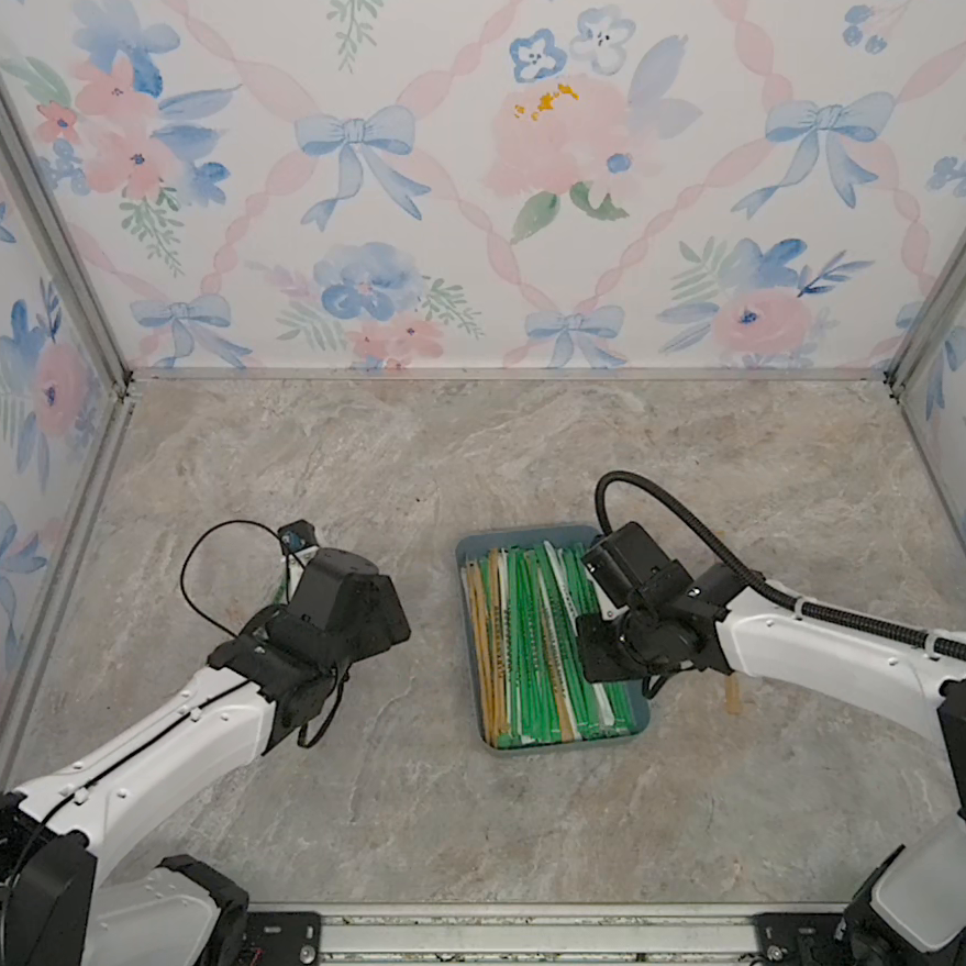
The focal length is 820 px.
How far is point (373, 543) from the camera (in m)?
1.052
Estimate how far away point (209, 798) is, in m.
0.851
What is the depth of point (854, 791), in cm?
85.9
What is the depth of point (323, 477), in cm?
111.9
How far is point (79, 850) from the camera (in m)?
0.432
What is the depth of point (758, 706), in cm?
91.7
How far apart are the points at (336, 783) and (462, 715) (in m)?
0.151
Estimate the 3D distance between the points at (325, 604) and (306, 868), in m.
0.324
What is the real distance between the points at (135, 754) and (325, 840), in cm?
38.7
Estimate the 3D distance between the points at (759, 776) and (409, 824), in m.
0.372
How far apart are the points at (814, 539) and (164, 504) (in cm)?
85.2
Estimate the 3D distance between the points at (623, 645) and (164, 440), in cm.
72.1
